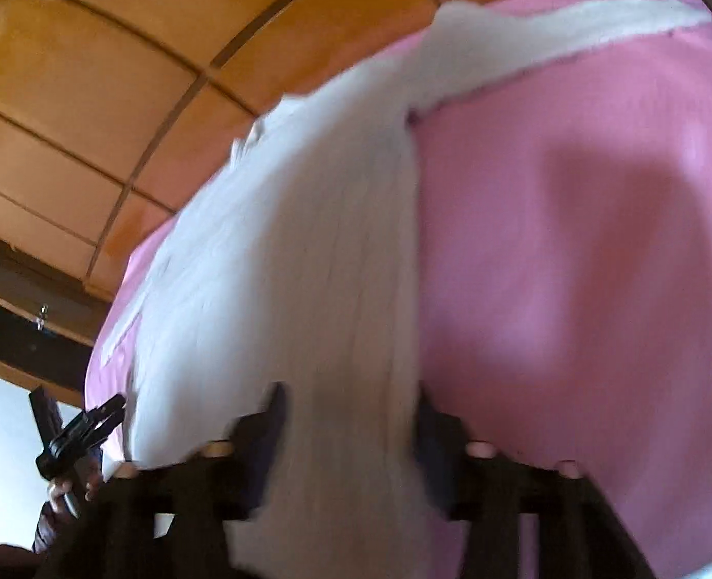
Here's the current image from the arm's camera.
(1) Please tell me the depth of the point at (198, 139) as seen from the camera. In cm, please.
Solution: about 52.6 cm
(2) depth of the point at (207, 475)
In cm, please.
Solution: about 5.9 cm
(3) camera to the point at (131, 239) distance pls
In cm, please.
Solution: about 79.3 cm
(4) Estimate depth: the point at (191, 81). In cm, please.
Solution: about 41.4 cm
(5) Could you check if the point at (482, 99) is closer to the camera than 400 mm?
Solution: yes
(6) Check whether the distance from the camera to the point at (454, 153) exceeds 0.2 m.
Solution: no
